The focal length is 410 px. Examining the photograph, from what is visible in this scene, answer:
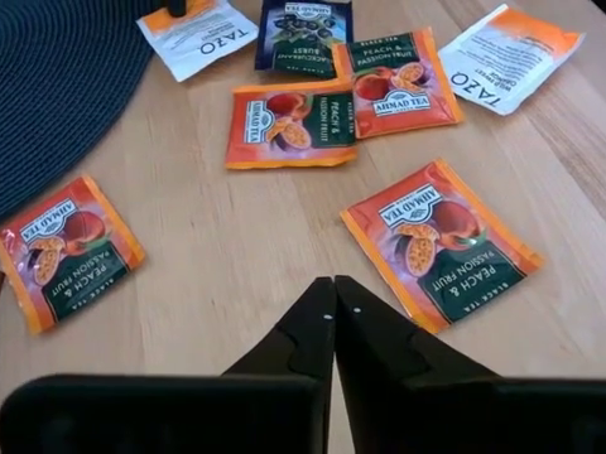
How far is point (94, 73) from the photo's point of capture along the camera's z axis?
0.284 m

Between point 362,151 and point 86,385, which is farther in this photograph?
point 362,151

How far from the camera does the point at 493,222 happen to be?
203 mm

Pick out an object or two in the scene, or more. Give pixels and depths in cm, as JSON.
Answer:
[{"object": "red-orange sachet", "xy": [442, 240], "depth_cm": 20.0}]

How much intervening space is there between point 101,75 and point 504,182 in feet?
0.883

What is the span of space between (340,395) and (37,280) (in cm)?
16.6

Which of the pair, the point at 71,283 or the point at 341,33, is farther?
the point at 341,33

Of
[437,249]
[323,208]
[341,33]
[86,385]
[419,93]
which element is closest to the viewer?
[86,385]

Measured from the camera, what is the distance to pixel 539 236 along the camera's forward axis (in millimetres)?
203

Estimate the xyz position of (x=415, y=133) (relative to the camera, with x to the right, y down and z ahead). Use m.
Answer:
(0.065, -0.054, 0.238)

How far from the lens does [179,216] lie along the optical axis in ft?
0.737

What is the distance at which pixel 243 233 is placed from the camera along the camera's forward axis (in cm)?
21.6

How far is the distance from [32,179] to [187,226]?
4.28 inches

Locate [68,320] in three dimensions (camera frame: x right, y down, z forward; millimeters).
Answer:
(-118, 47, 200)

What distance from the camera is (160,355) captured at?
18.9 centimetres

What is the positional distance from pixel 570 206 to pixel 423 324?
101 mm

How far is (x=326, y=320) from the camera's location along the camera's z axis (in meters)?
0.081

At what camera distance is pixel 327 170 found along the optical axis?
0.758ft
